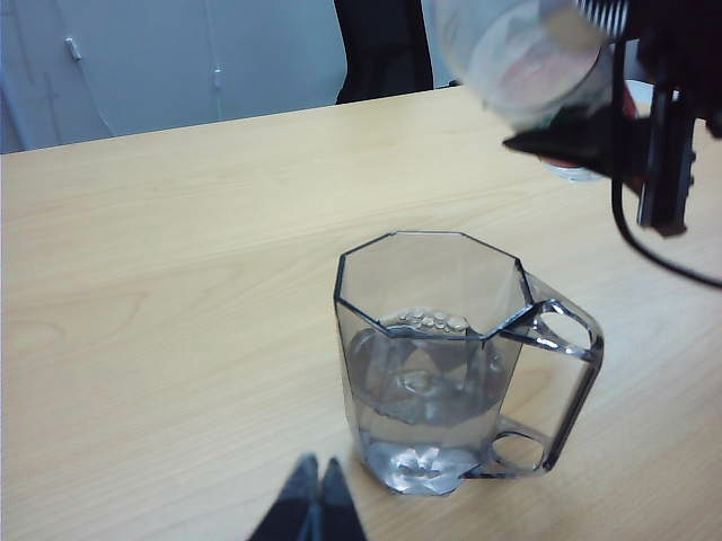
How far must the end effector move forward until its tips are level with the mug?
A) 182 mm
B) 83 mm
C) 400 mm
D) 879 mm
B)

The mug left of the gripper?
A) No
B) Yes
A)

